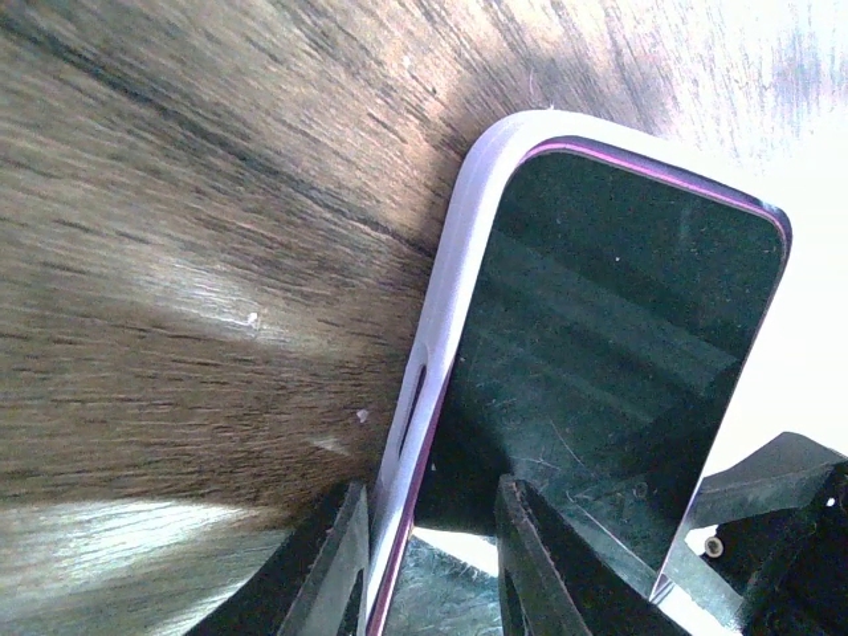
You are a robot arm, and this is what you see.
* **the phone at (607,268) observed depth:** 0.090 meters.
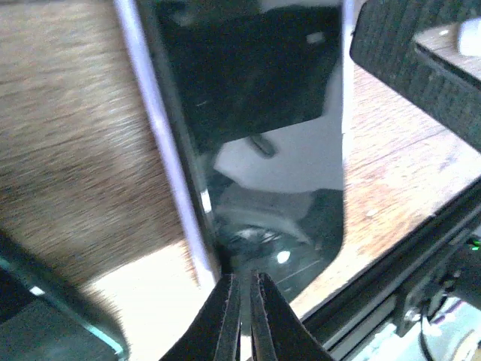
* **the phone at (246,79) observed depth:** 0.095 meters.
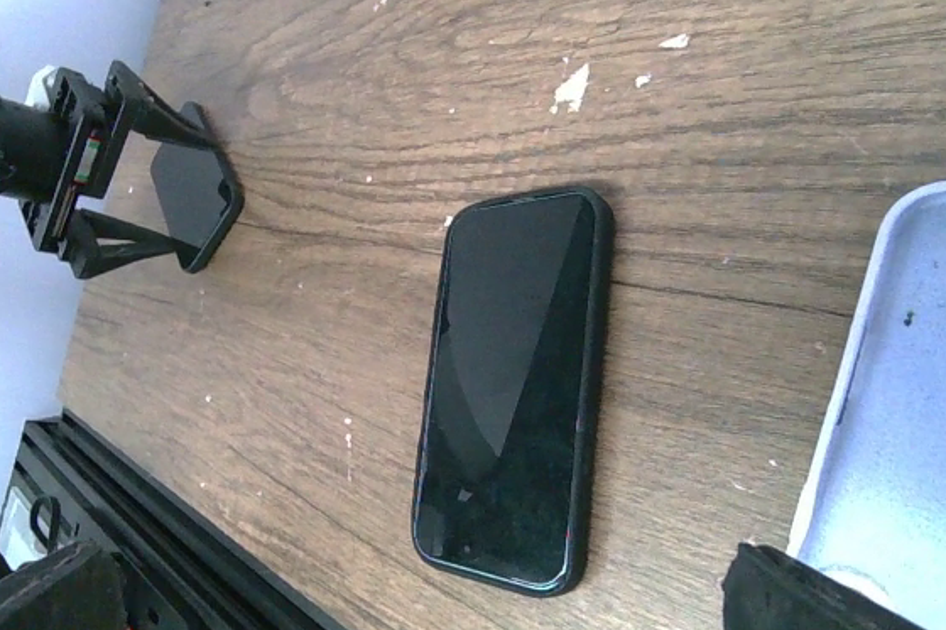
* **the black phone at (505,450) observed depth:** 0.249 meters.
